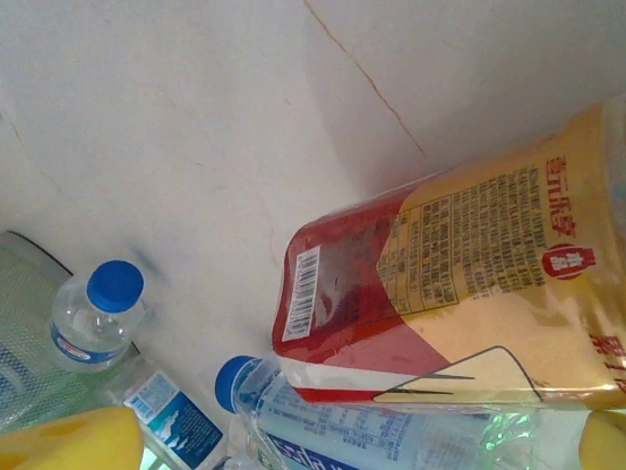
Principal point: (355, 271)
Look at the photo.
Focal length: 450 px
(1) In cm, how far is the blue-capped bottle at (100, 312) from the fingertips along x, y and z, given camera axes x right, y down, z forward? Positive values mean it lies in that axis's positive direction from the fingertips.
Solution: (-16.3, -0.8, 18.5)
